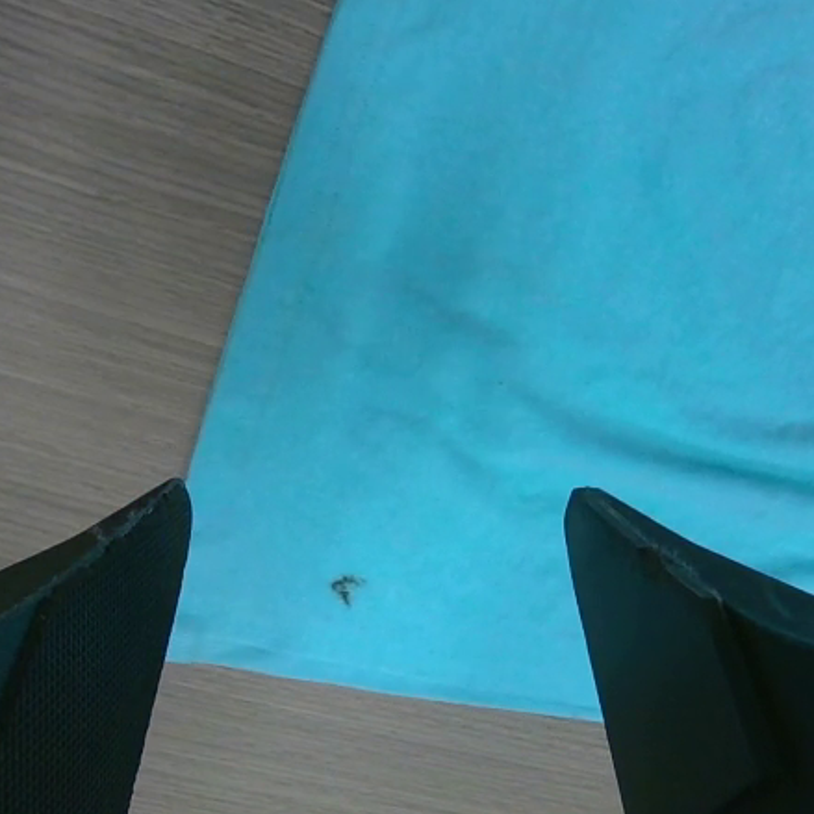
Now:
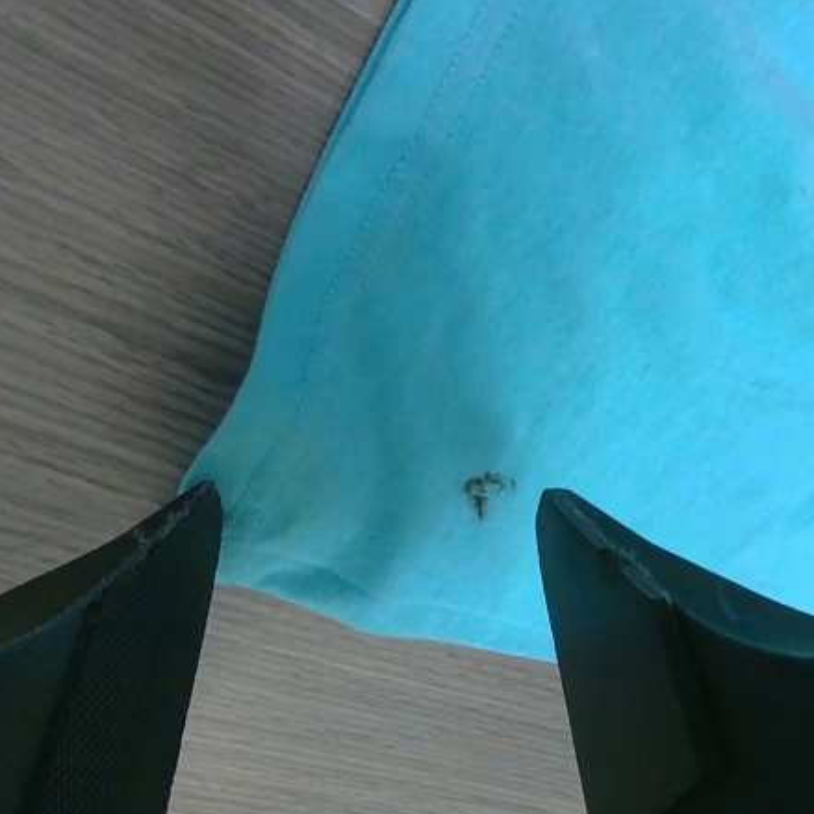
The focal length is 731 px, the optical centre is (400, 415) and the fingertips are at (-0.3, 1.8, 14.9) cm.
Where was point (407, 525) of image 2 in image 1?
[291, 608]
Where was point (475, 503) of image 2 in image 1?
[341, 596]
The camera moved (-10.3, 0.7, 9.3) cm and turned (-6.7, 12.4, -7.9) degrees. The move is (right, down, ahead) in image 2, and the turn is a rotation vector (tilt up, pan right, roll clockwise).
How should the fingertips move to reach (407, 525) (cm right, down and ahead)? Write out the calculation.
Same point in image 1: (291, 608)
Lens distortion: small
Without the rotation = (291, 608) rotated by (6.7, -12.4, 7.9) degrees = (105, 499)
Shift in x = 105 - 407 = -302 px
Pixels from centre = 105 - 400 = -295 px
Depth = (focal length * move right - pixels from centre * move ahead) / shift = (731 * (-10.3) - (-295) * 9.3) / (-302) = (-7529.3 - (-2743.5)) / (-302) = -4785.8 / (-302) = 15.8 cm
Right of the camera = (x - centre x) * depth / focal length = (407 - 400) * 15.8 / 731 = 0.2 cm
Down from the camera = (y - centre y) * depth / focal length = (525 - 415) * 15.8 / 731 = 2.4 cm
From the fingertips = (right, down, depth) - fingertips = (0.2, 2.4, 15.8) - (-0.3, 1.8, 14.9) = (0.5, 0.6, 0.9) cm
Between the fingers? maybe
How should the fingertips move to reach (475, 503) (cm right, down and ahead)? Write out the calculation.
Same point in image 1: (341, 596)
Lens distortion: small
Without the rotation = (341, 596) rotated by (6.7, -12.4, 7.9) degrees = (160, 492)
Shift in x = 160 - 475 = -315 px
Pixels from centre = 160 - 400 = -240 px
Depth = (focal length * move right - pixels from centre * move ahead) / shift = (731 * (-10.3) - (-240) * 9.3) / (-315) = (-7529.3 - (-2232)) / (-315) = -5297.3 / (-315) = 16.8 cm
Right of the camera = (x - centre x) * depth / focal length = (475 - 400) * 16.8 / 731 = 1.7 cm
Down from the camera = (y - centre y) * depth / focal length = (503 - 415) * 16.8 / 731 = 2.0 cm
From the fingertips = (right, down, depth) - fingertips = (1.7, 2.0, 16.8) - (-0.3, 1.8, 14.9) = (2.0, 0.2, 1.9) cm
Between the fingers? maybe
